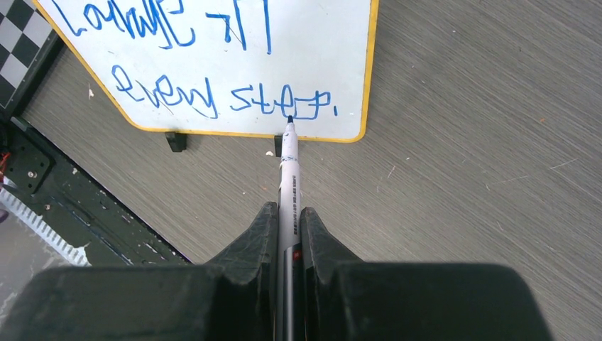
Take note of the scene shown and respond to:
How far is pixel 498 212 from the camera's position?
1.167ft

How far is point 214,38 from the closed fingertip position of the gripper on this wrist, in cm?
19.3

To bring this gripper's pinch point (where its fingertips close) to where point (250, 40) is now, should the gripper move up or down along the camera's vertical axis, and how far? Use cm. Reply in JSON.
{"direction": "up", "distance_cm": 13.4}

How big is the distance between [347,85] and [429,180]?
0.525 feet

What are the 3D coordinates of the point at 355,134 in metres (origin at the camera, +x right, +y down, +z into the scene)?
(0.067, -0.046, 0.353)

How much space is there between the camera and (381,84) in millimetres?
367

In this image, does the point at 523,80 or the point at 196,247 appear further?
the point at 196,247

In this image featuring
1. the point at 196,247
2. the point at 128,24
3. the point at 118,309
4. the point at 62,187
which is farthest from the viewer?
the point at 62,187

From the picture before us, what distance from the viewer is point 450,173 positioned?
362 mm

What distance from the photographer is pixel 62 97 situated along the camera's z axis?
1.466 feet

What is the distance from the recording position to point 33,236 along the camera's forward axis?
0.474 meters

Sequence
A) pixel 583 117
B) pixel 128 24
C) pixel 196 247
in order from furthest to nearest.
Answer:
1. pixel 196 247
2. pixel 583 117
3. pixel 128 24

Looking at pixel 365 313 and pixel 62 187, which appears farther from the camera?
pixel 62 187

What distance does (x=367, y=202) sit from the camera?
1.253 ft

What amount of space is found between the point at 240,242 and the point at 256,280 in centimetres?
3.4

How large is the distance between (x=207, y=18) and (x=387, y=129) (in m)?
0.230

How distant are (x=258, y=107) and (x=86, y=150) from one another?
0.962 feet

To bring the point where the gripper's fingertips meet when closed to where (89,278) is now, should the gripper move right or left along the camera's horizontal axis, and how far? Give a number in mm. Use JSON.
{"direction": "left", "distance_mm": 20}

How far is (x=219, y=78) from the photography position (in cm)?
30.5

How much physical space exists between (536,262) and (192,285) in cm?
43.9

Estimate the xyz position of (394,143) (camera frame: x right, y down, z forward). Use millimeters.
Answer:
(117, -37, 370)

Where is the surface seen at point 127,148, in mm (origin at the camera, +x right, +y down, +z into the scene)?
(-242, -36, 435)

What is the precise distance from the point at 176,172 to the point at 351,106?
25.6cm

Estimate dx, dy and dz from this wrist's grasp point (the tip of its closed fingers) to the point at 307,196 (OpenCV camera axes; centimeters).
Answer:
(1.7, 1.0, 24.5)

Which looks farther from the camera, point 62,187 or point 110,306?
point 62,187

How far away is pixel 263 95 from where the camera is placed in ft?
1.046

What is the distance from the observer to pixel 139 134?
42.9 cm
